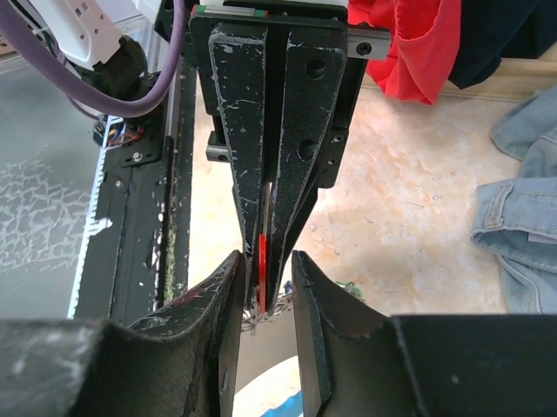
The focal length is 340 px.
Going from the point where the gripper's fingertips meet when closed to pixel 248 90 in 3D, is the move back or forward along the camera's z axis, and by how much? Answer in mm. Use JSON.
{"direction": "back", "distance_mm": 24}

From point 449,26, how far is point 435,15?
0.056ft

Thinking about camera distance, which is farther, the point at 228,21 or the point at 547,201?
the point at 547,201

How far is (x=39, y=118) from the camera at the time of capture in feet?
2.124

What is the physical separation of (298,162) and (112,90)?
1.415 ft

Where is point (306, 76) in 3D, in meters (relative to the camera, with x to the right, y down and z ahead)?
(0.010, -0.048, 0.120)

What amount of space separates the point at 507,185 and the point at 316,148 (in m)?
0.278

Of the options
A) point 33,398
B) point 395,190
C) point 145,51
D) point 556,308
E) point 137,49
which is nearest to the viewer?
point 33,398

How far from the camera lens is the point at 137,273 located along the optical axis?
0.445 meters

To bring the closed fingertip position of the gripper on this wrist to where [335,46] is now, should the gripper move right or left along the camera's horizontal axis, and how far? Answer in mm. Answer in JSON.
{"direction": "right", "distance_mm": 23}

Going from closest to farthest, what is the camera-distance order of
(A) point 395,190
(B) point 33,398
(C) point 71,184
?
(B) point 33,398 → (A) point 395,190 → (C) point 71,184

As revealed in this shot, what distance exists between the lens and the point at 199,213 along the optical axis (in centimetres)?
46.4

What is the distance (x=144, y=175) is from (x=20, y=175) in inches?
10.02

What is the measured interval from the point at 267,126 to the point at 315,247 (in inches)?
11.01

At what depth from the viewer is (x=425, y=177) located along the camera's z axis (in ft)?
1.327

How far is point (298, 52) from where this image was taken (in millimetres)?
114

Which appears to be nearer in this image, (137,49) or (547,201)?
(547,201)

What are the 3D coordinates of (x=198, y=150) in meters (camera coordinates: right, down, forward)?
(-0.120, -0.092, 0.515)

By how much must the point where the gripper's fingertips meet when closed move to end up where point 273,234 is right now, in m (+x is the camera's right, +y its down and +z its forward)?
(0.002, -0.010, 0.004)

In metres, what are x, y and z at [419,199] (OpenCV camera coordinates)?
(0.164, -0.014, 0.394)

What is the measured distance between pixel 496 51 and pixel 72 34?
45.8cm

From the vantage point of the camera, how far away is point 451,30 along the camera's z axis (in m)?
0.292

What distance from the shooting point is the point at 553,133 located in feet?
1.093

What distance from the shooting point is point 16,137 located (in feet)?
2.090

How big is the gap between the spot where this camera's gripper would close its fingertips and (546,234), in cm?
25.7

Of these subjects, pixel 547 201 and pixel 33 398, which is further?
pixel 547 201

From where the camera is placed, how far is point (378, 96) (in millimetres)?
473
